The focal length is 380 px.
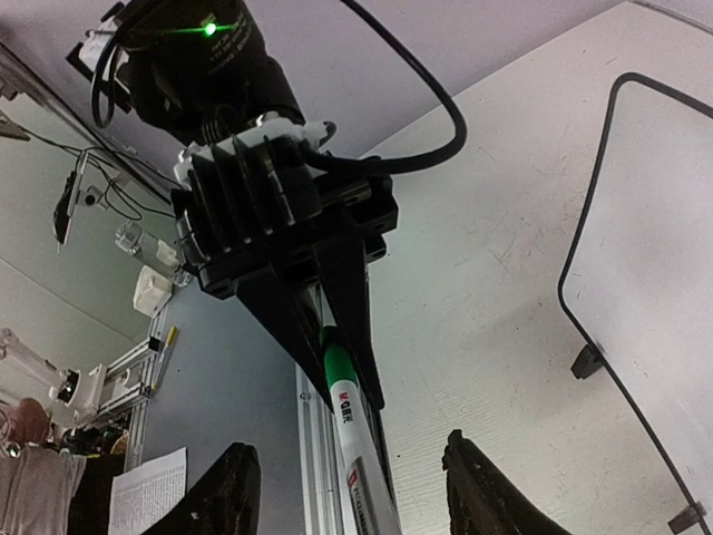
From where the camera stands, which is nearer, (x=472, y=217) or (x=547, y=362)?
(x=547, y=362)

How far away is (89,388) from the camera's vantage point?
813 mm

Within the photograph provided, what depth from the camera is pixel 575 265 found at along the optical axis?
0.284m

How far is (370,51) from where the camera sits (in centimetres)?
59.2

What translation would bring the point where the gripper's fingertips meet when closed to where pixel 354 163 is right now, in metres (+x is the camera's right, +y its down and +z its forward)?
(0.001, -0.097, 0.068)

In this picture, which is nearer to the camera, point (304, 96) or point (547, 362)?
point (547, 362)

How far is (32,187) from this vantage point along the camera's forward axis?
1085mm

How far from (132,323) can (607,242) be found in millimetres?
1838

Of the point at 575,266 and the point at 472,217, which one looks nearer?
the point at 575,266

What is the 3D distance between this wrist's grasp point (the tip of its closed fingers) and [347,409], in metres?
0.027

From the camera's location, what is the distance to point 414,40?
0.581m

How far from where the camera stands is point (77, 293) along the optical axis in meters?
1.417

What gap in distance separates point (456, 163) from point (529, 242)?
7.75 inches

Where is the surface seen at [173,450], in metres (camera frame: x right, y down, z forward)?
(-0.298, 0.309, 0.558)

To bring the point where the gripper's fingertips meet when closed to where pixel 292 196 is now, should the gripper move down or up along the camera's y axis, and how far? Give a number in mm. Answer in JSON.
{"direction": "up", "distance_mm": 68}

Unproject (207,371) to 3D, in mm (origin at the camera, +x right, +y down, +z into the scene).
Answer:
(-242, 176, 616)

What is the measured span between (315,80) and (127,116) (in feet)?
1.206

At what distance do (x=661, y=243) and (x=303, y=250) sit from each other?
217 millimetres

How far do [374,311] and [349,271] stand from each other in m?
0.329

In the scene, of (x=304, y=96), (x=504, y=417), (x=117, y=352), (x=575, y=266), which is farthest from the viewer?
(x=117, y=352)

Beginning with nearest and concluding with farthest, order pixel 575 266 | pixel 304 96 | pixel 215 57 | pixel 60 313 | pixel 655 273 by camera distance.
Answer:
pixel 215 57
pixel 655 273
pixel 575 266
pixel 304 96
pixel 60 313

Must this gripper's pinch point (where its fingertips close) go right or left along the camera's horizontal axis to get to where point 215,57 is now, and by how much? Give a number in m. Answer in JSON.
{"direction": "left", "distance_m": 0.061}

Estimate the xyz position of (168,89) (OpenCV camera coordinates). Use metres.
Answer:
(-0.086, -0.086, 0.156)

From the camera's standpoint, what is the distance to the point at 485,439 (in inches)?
12.24

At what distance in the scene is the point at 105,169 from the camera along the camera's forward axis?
680 millimetres

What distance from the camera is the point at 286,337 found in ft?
0.524

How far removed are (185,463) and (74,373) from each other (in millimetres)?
556
